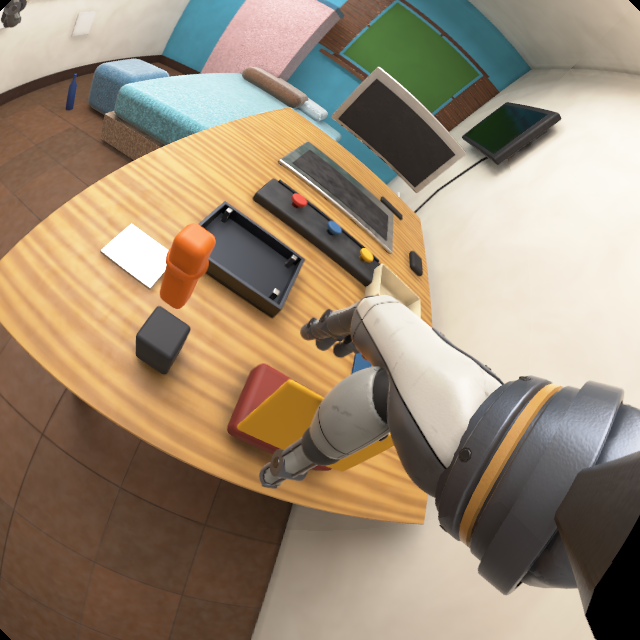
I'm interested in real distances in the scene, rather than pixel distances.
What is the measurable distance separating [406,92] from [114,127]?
1.71 metres

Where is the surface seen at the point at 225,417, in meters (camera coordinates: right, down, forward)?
(-0.142, 0.146, 0.367)

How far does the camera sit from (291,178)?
777mm

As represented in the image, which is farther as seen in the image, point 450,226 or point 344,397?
point 450,226

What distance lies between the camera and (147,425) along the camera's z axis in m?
0.29

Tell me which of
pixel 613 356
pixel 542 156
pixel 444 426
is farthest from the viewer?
pixel 542 156

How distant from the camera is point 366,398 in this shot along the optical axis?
9.4cm

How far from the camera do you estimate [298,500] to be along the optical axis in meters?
0.37

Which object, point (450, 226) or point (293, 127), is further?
point (450, 226)

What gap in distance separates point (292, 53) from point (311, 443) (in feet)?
9.69

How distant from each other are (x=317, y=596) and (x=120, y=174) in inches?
53.18

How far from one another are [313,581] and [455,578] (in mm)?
549

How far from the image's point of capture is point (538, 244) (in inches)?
28.46

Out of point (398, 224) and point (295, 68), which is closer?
point (398, 224)

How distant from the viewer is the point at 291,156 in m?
0.82

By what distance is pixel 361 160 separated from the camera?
2733 millimetres

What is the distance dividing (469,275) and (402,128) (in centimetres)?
65.9

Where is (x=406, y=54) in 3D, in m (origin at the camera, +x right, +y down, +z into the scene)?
(0.875, -2.687, 1.655)

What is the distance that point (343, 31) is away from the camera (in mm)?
1582

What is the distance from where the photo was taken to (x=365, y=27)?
150.9 centimetres

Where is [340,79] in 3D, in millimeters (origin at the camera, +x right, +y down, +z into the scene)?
(218, -2562, 2041)

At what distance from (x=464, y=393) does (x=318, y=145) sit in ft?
4.28

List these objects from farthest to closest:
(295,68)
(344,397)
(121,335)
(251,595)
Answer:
(295,68), (251,595), (121,335), (344,397)
